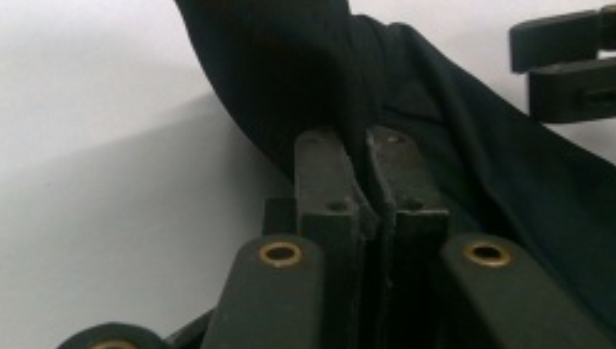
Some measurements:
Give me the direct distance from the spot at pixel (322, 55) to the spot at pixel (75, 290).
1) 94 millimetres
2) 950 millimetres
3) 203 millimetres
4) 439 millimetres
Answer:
1) 94 millimetres
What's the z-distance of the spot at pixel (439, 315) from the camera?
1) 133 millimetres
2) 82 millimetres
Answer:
2) 82 millimetres
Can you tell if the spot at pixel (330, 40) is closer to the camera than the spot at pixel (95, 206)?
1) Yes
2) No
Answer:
1) Yes
